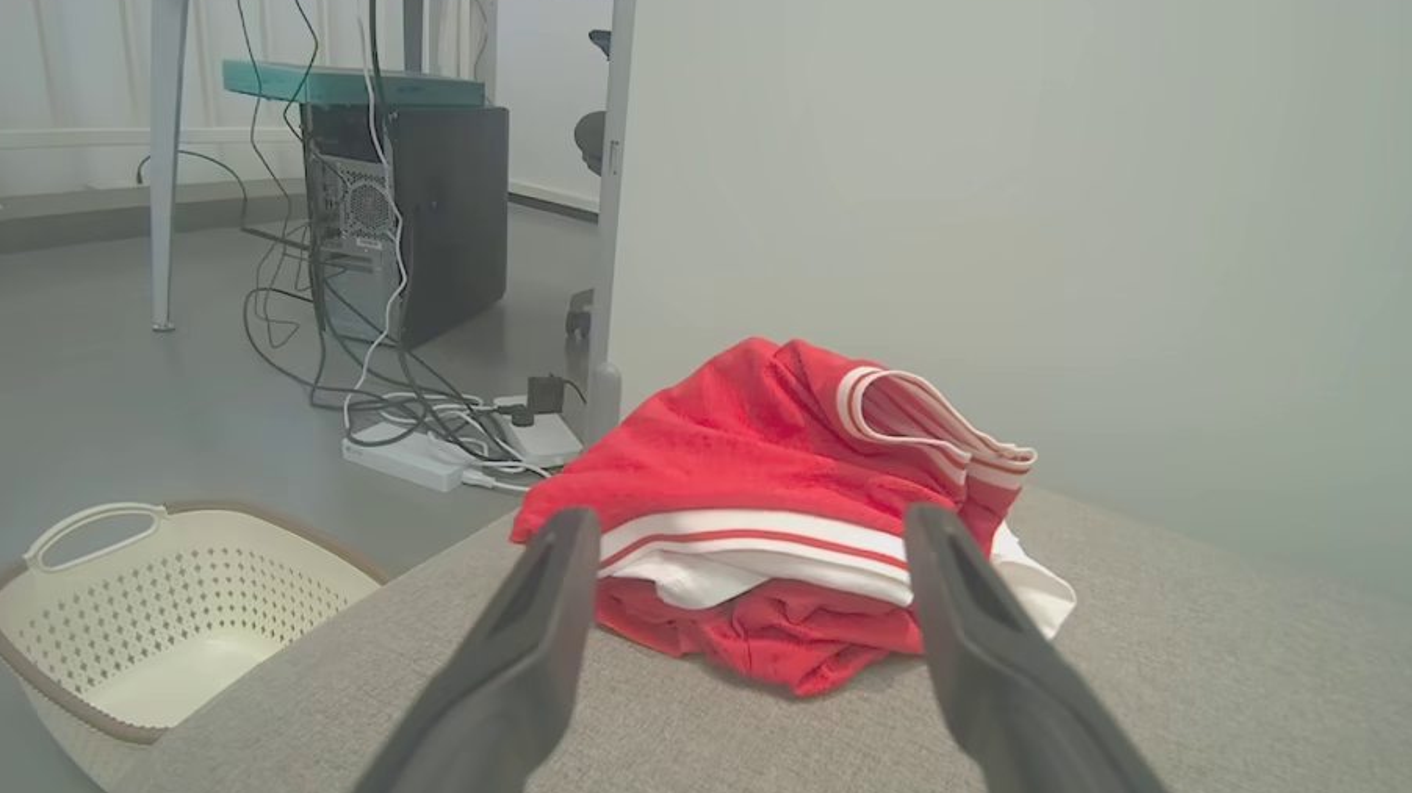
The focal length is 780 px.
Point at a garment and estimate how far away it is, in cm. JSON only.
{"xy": [753, 480], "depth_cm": 29.5}
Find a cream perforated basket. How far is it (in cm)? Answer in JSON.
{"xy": [127, 629], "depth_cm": 69.5}
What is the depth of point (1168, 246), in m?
0.69
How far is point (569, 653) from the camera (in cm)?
8.7
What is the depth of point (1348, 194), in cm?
62.5
